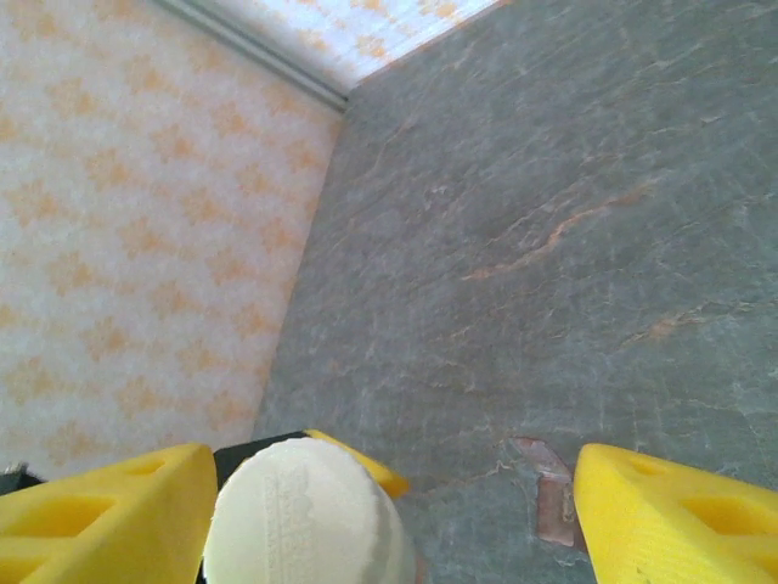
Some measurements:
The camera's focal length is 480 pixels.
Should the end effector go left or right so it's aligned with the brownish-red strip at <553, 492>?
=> right
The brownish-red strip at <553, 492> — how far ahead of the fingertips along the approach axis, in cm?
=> about 14.2 cm
